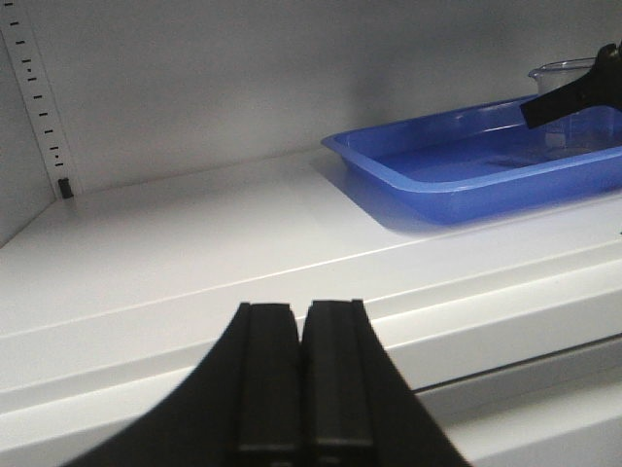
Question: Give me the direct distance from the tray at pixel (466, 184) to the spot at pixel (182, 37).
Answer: 0.416 metres

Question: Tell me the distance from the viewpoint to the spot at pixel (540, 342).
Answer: 0.220 metres

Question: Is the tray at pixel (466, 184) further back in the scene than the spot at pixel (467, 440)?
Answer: Yes

